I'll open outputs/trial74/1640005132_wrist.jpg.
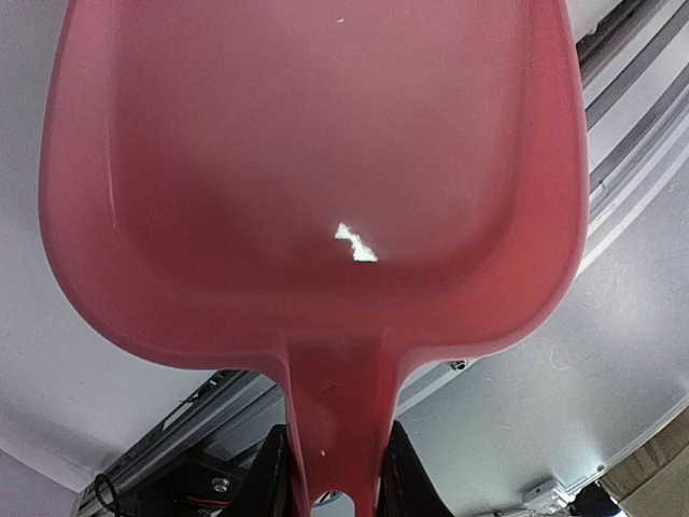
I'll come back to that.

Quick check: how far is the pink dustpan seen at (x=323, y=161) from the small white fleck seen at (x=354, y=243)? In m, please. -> 0.022 m
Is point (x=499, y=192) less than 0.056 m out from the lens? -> no
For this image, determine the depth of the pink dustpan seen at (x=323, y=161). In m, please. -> 0.090 m
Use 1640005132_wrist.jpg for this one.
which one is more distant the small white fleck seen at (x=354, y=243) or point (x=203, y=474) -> point (x=203, y=474)
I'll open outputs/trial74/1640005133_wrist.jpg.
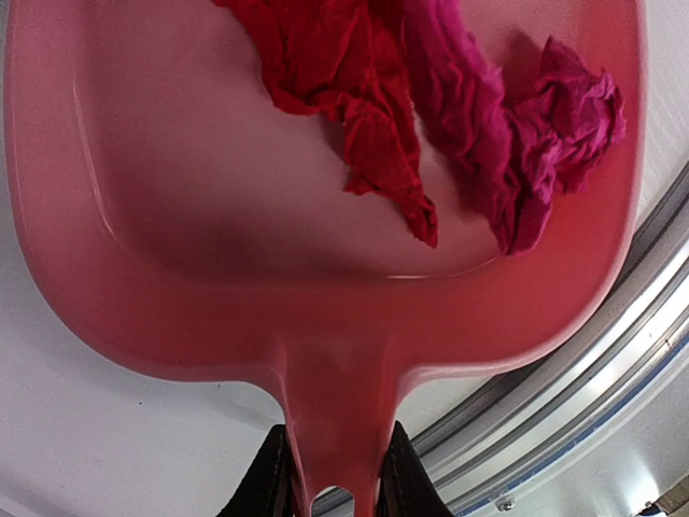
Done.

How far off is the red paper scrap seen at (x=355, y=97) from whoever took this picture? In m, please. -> 0.065 m
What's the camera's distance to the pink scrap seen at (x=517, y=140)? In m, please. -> 0.067 m
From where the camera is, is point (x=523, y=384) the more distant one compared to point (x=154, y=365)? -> yes
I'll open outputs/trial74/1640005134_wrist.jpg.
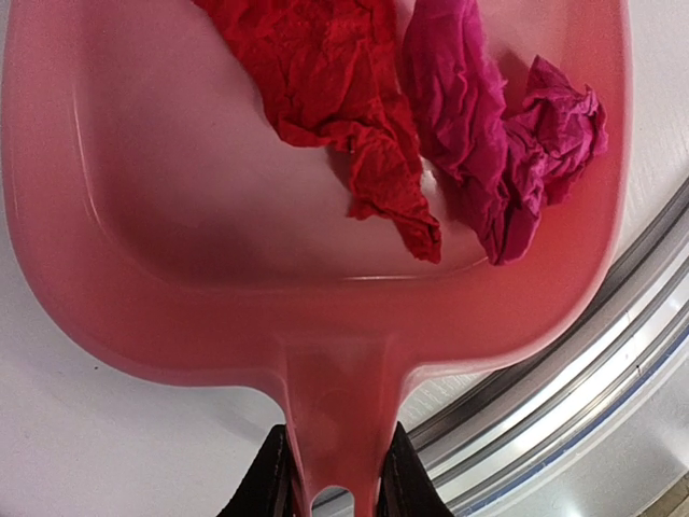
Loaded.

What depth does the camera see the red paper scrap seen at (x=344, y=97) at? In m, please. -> 0.066 m
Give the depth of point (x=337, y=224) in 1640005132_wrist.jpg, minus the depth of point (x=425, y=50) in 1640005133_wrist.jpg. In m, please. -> 0.032 m
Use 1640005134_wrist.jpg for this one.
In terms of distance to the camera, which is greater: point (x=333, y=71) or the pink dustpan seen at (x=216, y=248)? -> the pink dustpan seen at (x=216, y=248)
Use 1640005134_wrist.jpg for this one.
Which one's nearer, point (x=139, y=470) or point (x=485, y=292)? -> point (x=485, y=292)
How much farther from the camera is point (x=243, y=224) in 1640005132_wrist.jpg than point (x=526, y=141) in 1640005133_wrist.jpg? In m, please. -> 0.026 m
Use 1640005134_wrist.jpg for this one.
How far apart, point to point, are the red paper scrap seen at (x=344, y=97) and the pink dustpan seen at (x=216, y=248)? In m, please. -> 0.046 m
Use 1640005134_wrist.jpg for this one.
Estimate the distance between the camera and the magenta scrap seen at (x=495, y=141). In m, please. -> 0.066 m
